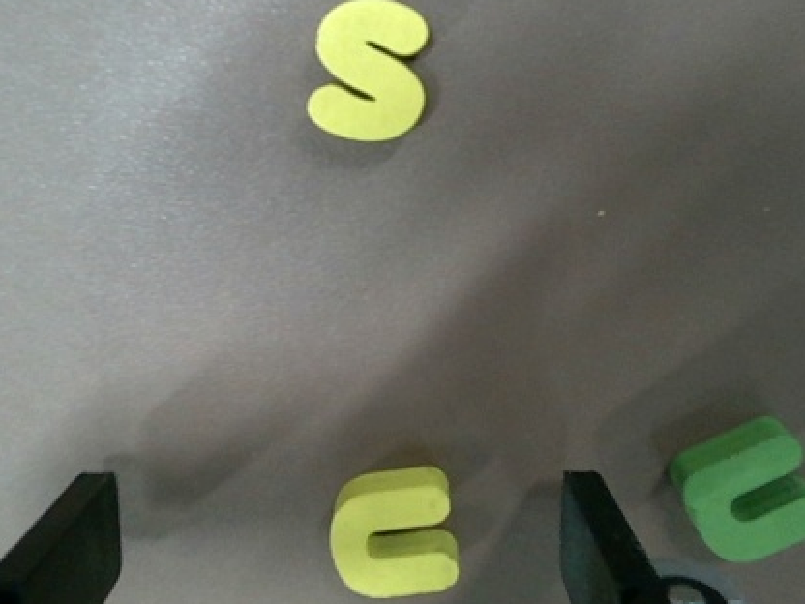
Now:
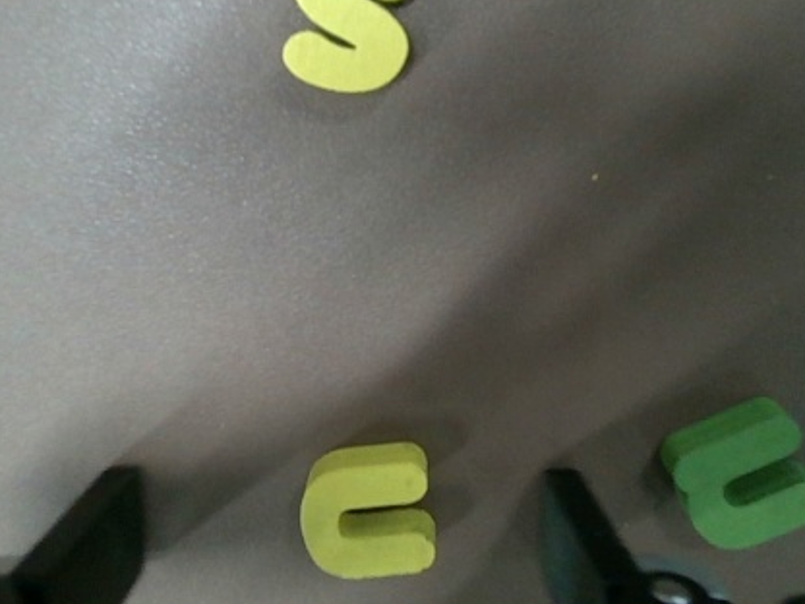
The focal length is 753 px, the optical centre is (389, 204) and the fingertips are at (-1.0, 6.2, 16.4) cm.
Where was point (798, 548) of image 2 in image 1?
[804, 560]
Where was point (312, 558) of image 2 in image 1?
[341, 578]
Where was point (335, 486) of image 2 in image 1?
[363, 509]
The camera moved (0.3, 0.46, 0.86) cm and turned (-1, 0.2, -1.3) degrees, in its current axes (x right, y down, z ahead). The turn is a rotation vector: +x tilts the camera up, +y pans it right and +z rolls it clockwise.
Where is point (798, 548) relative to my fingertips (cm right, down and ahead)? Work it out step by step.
Match in image 1: (804, 560)
Lens distortion: small
With the camera's turn undone = (804, 560) rotated by (1, -0.2, 1.3) degrees = (789, 553)
Disparity in x = 789 - 798 = -9 px, too small to triangulate
Depth ≈ 14.4 cm
Right of the camera = (x - centre x) · depth / focal length = (798 - 389) · 14.4 / 753 = 7.8 cm
Down from the camera = (y - centre y) · depth / focal length = (548 - 204) · 14.4 / 753 = 6.6 cm
From the fingertips = (right, down, depth) - fingertips = (7.8, 6.6, 14.4) - (-1.0, 6.2, 16.4) = (8.8, 0.4, -2.0) cm
Is that point where the fingertips would close? no
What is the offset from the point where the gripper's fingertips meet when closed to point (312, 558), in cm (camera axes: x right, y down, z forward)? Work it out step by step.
Match in image 1: (341, 578)
Lens distortion: small
With the camera's turn undone = (341, 578) rotated by (1, -0.2, 1.3) degrees = (331, 561)
Disparity in x = 331 - 312 = 19 px
Pixels from centre = 331 - 389 = -58 px
Depth = (focal length · move right - pixels from centre · move ahead) / disparity = (753 · 0.3 - (-58) · 0.86) / 19 = (225.9 - (-49.88)) / 19 = 275.78 / 19 = 14.5 cm
Right of the camera = (x - centre x) · depth / focal length = (312 - 389) · 14.5 / 753 = -1.5 cm
Down from the camera = (y - centre y) · depth / focal length = (558 - 204) · 14.5 / 753 = 6.8 cm
From the fingertips = (right, down, depth) - fingertips = (-1.5, 6.8, 14.5) - (-1.0, 6.2, 16.4) = (-0.5, 0.6, -1.9) cm
Is that point where the fingertips would close? yes
